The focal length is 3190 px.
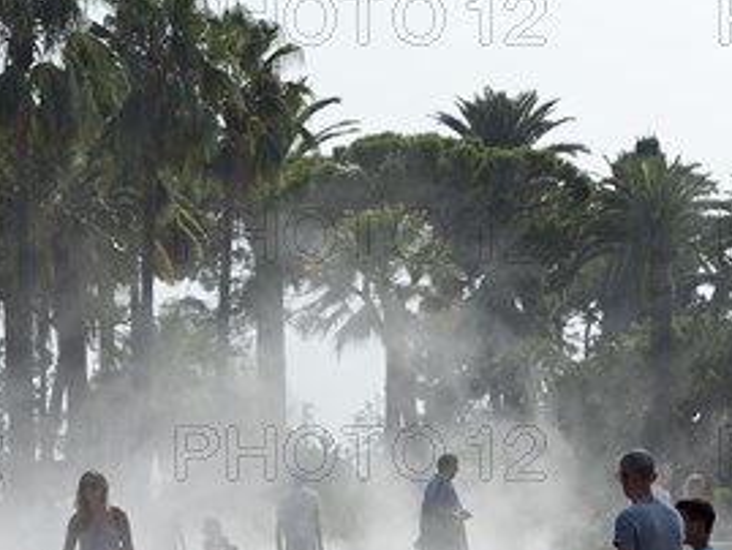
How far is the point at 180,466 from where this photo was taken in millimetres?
66756

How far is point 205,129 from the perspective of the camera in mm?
60341

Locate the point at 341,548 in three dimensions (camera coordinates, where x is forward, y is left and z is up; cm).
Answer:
(5569, 43, -478)

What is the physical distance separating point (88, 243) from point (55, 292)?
128 centimetres

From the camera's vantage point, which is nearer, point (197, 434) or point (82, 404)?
point (82, 404)

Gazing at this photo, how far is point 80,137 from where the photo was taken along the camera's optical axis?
175 ft

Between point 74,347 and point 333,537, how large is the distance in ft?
20.1

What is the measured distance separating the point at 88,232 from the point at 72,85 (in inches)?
640

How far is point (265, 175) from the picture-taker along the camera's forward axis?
6785 cm

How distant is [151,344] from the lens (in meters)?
63.1

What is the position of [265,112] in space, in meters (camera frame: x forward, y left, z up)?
(68.05, 2.14, 3.45)

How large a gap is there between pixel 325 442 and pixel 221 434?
16.0ft

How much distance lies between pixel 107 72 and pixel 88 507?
1329 inches

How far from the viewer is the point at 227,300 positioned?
249 ft

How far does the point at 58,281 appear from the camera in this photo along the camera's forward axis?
69.1 metres

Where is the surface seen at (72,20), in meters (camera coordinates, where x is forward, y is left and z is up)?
(53.52, 4.92, 4.26)

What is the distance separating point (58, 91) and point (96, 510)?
32.9 metres

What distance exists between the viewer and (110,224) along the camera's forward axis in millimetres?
70168

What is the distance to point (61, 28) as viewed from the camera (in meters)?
53.5
